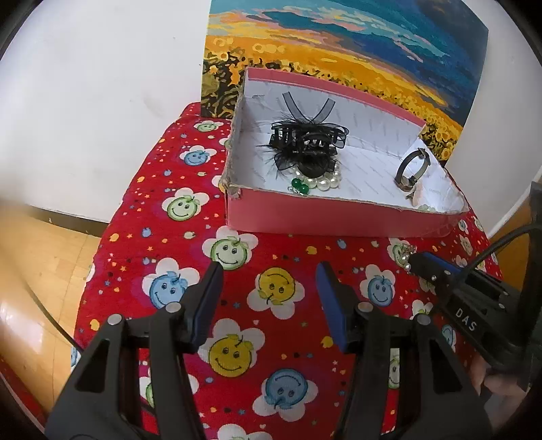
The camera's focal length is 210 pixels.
**Question:** If I'm looking through this camera, how far away is the spot at [418, 183]?
**Answer:** Approx. 24.0 cm.

**Question:** what is distance of the spot at [274, 215] to the camera
**Answer:** Approx. 14.6 cm.

**Question:** Does the spot at [171, 122] appear closer to the camera than the spot at [159, 84] in this picture? (yes/no)
**Answer:** No.

**Question:** What's the range from the camera to the spot at [121, 147]?
**Answer:** Approx. 37.1 cm.

**Question:** Length of the straight line joining the spot at [418, 183] and the spot at [279, 221]?
**Answer:** Approx. 23.3 cm.

**Question:** How far does the camera sit from the spot at [147, 72]?
**Answer:** Approx. 25.7 cm.

**Question:** distance camera the spot at [279, 221]
**Answer:** Approx. 15.1 cm.

